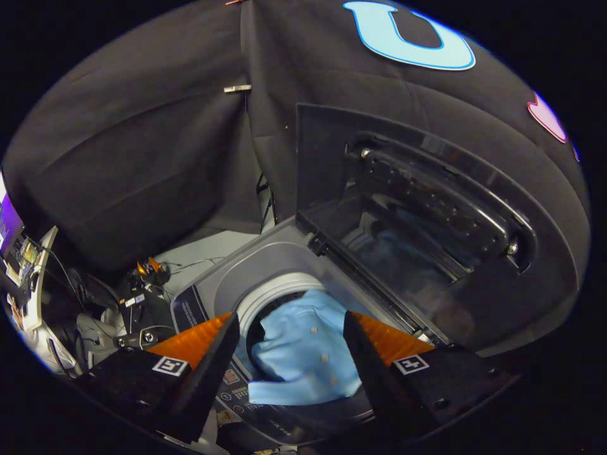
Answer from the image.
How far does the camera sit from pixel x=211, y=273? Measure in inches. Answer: 12.0 inches.
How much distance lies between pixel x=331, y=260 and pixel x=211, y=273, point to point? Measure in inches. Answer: 7.6 inches.
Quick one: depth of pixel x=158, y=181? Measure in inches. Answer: 28.5 inches.
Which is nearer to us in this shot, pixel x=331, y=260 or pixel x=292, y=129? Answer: Pixel x=331, y=260.
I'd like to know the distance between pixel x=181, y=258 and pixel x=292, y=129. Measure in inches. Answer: 39.8 inches.
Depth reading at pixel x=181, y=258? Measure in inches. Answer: 42.4 inches.
